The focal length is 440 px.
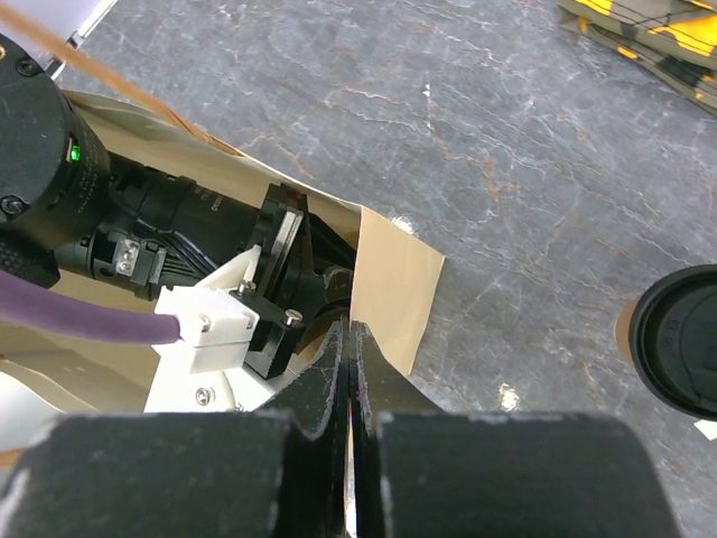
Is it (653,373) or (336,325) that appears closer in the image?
(336,325)

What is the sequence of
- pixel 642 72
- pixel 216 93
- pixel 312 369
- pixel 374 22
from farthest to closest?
1. pixel 216 93
2. pixel 374 22
3. pixel 642 72
4. pixel 312 369

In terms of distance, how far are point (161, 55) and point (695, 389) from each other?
22.76 inches

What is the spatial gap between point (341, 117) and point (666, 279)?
305mm

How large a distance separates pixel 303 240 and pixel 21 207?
0.320 ft

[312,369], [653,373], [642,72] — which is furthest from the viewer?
[642,72]

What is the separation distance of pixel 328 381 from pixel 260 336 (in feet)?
0.110

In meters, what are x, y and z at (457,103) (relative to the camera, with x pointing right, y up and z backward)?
(0.092, 0.152, -0.398)

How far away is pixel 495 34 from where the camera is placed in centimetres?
39.3

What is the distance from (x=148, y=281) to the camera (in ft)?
0.592

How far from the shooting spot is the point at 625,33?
33.3cm

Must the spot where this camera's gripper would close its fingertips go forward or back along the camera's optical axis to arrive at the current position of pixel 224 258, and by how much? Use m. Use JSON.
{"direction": "forward", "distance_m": 0.028}

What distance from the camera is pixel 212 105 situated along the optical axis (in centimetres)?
47.3

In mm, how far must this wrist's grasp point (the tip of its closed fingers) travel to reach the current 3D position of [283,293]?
35

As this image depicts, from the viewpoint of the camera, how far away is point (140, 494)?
30 mm

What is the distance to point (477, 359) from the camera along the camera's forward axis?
1.232ft

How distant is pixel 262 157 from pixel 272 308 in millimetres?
353

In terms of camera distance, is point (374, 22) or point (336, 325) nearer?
point (336, 325)

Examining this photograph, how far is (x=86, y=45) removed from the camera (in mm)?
533

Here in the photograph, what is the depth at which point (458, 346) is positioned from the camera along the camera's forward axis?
1.249ft

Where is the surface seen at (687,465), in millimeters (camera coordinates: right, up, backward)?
(250, -147, -327)

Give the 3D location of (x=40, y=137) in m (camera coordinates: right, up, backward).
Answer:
(-0.081, 0.034, -0.111)

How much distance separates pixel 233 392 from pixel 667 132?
0.392 m

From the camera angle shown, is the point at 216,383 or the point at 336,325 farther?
the point at 336,325

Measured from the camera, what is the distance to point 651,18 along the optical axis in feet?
1.062

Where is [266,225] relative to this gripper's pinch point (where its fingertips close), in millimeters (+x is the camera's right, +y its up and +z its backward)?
(-33, 38, -23)

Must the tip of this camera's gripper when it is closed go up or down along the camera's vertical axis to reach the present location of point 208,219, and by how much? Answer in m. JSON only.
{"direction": "up", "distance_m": 0.042}
